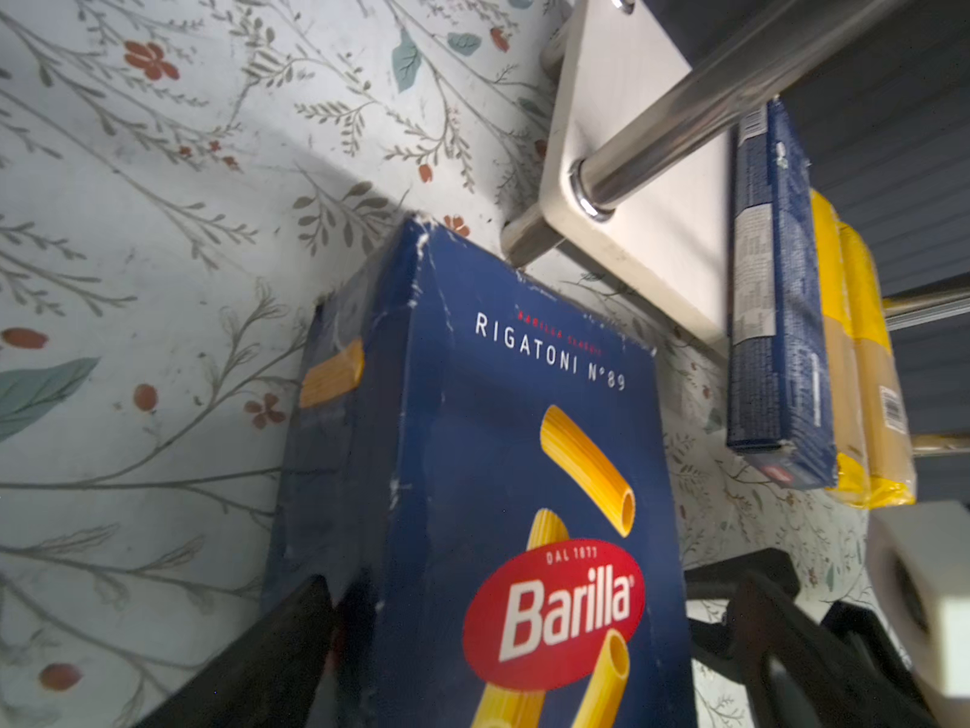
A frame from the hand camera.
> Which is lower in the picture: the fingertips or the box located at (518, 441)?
The fingertips.
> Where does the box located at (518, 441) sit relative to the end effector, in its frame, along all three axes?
Left: 4 mm; up: 21 mm; forward: 27 mm.
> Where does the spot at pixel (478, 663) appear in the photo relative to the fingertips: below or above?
Below.
